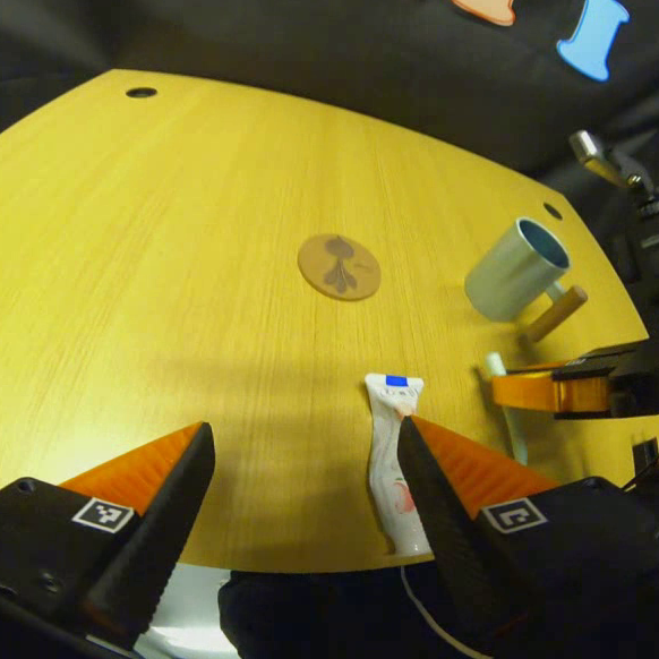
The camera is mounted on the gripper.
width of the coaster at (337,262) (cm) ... 8.5
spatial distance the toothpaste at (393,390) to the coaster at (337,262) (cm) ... 15.3
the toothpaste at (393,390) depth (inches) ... 9.5
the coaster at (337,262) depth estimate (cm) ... 34.5
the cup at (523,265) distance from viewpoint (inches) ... 11.7
